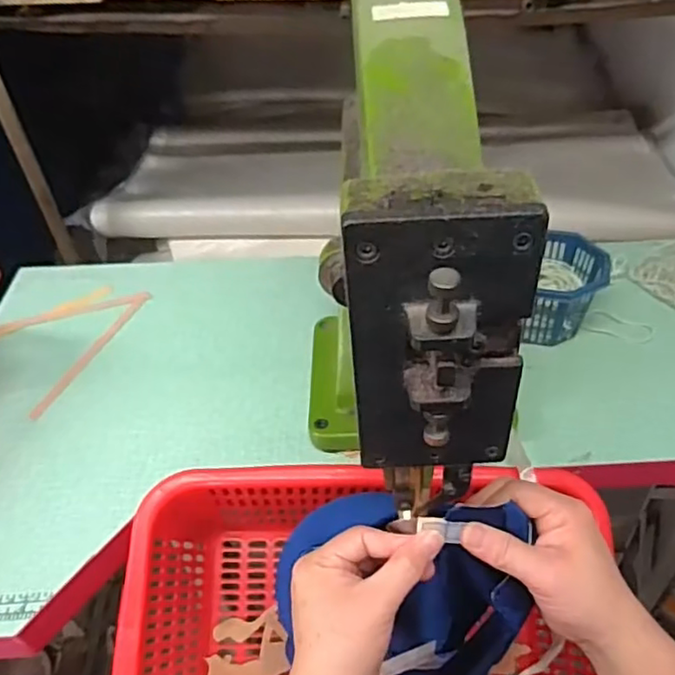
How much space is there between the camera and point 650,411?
0.618m

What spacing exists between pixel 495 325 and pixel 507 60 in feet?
7.390

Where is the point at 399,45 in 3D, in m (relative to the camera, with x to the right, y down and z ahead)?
(0.036, -0.152, 0.362)

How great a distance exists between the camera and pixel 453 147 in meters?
0.316

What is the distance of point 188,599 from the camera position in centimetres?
60.2

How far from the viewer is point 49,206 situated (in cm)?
141.7

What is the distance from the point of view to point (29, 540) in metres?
0.560

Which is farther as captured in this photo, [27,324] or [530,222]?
[27,324]

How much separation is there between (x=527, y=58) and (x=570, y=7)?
118.1 centimetres

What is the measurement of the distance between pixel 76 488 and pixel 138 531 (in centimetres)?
9.0

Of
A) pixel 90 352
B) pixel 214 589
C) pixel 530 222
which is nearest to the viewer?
pixel 530 222

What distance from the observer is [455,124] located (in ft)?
1.060

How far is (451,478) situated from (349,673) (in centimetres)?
12.1

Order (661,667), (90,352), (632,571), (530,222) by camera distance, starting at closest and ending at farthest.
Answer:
(530,222)
(661,667)
(90,352)
(632,571)

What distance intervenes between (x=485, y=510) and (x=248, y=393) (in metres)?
0.371

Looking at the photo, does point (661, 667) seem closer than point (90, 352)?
Yes

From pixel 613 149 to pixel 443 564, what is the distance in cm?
171.9

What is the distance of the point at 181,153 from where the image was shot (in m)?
2.008

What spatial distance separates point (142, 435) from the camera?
0.646 meters

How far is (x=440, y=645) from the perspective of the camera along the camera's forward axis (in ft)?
1.311

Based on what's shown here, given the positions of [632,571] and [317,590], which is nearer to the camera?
[317,590]

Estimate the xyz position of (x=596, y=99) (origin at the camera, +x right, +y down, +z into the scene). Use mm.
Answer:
(921, -814, 2285)

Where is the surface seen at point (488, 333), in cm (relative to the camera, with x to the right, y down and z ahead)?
(6.6, 0.0, 27.1)
